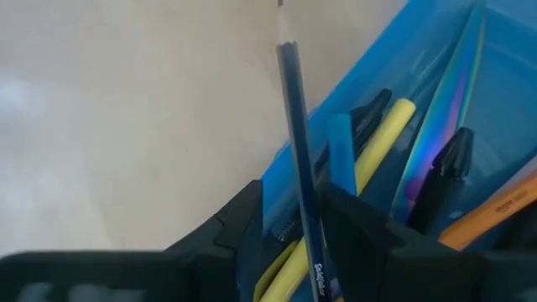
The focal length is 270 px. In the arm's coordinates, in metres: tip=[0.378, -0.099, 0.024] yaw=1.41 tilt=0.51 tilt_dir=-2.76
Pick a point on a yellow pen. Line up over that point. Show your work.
Yellow pen: at (382, 137)
Going straight down, the gripper lands at: (296, 195)
Error right in the picture ≈ 0.034 m
Error up in the picture ≈ 0.024 m
Picture right, in the arm's axes = (cos(yaw), sin(yaw)) = (cos(1.41), sin(1.41)) = (0.160, 0.987)
Picture up, in the arm's axes = (-sin(yaw), cos(yaw)) = (-0.987, 0.160)
Move = error right × picture right + error up × picture up = 0.034 × (0.160, 0.987) + 0.024 × (-0.987, 0.160) = (-0.018, 0.037) m
Target = tip + move = (0.378, -0.099) + (-0.018, 0.037) = (0.360, -0.062) m
Length of the move = √((-0.018)² + 0.037²) = 0.041 m
Lined up before moving (within 0.02 m)? 0.041 ≥ 0.02, so no
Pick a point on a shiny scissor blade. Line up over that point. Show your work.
Shiny scissor blade: at (436, 143)
Going straight down, the gripper lands at: (296, 195)
Error right in the picture ≈ 0.054 m
Error up in the picture ≈ 0.021 m
Picture right, in the arm's axes = (cos(yaw), sin(yaw)) = (cos(1.41), sin(1.41)) = (0.160, 0.987)
Picture up, in the arm's axes = (-sin(yaw), cos(yaw)) = (-0.987, 0.160)
Move = error right × picture right + error up × picture up = 0.054 × (0.160, 0.987) + 0.021 × (-0.987, 0.160) = (-0.012, 0.057) m
Target = tip + move = (0.378, -0.099) + (-0.012, 0.057) = (0.366, -0.042) m
Length of the move = √((-0.012)² + 0.057²) = 0.058 m
Lined up before moving (within 0.02 m)? 0.058 ≥ 0.02, so no
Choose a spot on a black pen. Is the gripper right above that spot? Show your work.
Black pen: at (450, 164)
Going straight down, the gripper lands at: (296, 195)
Error right in the picture ≈ 0.056 m
Error up in the picture ≈ 0.013 m
Picture right, in the arm's axes = (cos(yaw), sin(yaw)) = (cos(1.41), sin(1.41)) = (0.160, 0.987)
Picture up, in the arm's axes = (-sin(yaw), cos(yaw)) = (-0.987, 0.160)
Move = error right × picture right + error up × picture up = 0.056 × (0.160, 0.987) + 0.013 × (-0.987, 0.160) = (-0.004, 0.057) m
Target = tip + move = (0.378, -0.099) + (-0.004, 0.057) = (0.374, -0.042) m
Length of the move = √((-0.004)² + 0.057²) = 0.057 m
Lined up (within 0.02 m)? 0.057 ≥ 0.02, so no
